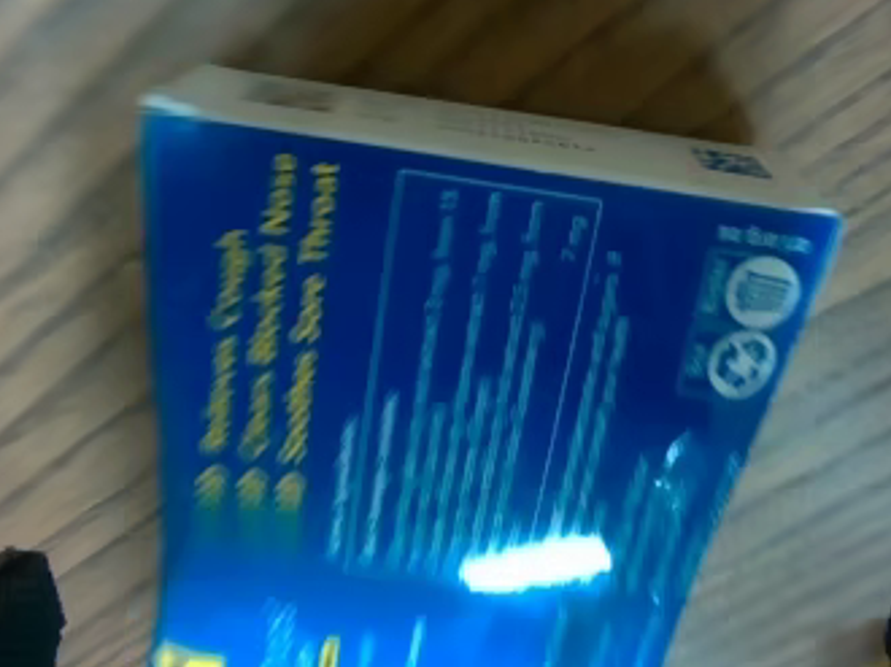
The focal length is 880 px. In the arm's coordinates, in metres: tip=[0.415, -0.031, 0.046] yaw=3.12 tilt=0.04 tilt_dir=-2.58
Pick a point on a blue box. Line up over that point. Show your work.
Blue box: pixel (479, 298)
Going straight down, the gripper lands at: (456, 492)
Error right in the picture: about 0.002 m
Error up in the picture: about 0.027 m
Picture right, in the arm's axes = (cos(yaw), sin(yaw)) = (cos(3.12), sin(3.12)) = (-1.000, 0.022)
Picture up, in the arm's axes = (-sin(yaw), cos(yaw)) = (-0.022, -1.000)
Move = error right * picture right + error up * picture up = 0.002 * (-1.000, 0.022) + 0.027 * (-0.022, -1.000) = (-0.003, -0.027) m
Goal = tip + move = (0.415, -0.031) + (-0.003, -0.027) = (0.412, -0.058) m
Distance to move = sqrt((-0.003)^2 + (-0.027)^2) = 0.027 m
Lined up before the move (within 0.02 m)? 0.027 >= 0.02, so no
